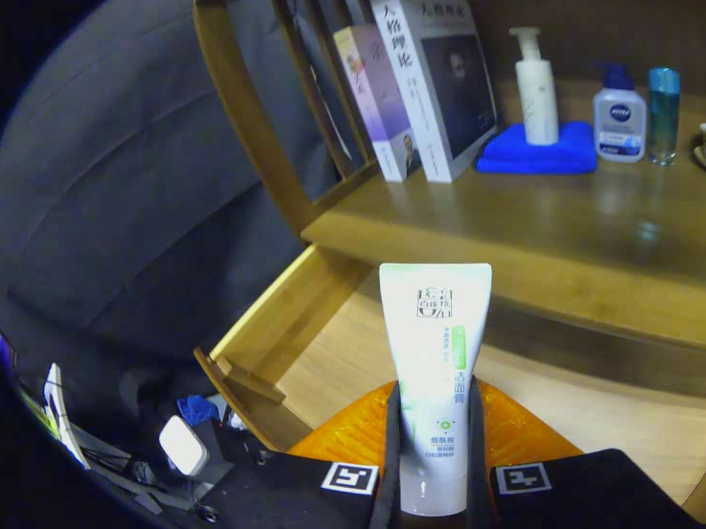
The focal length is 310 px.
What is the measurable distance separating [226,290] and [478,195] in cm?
75.6

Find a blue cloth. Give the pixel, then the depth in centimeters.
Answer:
[541,152], 26.9 centimeters

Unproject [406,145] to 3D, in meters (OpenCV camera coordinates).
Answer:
(0.056, -0.162, 0.345)

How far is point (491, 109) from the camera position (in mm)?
335

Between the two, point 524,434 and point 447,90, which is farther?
point 447,90

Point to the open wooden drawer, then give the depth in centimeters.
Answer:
(282, 323), 34.3 centimeters

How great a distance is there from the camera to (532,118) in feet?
0.92

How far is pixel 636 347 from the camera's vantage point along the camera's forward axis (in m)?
0.19

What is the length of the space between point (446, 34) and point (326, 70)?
5.93 inches

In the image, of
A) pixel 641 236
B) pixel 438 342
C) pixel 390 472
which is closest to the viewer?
pixel 390 472

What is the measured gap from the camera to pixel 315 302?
369 millimetres

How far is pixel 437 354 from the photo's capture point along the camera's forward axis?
0.12 metres

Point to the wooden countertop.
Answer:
(589, 238)

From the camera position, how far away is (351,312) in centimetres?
38.6

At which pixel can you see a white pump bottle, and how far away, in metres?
[534,89], 0.250 metres

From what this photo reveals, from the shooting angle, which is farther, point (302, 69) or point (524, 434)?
point (302, 69)

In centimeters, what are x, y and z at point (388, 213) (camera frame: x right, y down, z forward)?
(3.5, -6.1, 32.3)

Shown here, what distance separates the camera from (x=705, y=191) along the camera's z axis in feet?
0.49

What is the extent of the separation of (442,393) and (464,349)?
2.4cm

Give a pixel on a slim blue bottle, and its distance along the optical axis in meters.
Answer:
[663,113], 0.160 meters

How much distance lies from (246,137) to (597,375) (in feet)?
1.40

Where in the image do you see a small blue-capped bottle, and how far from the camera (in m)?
(620, 122), 0.200 m

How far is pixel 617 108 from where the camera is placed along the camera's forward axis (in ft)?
0.63
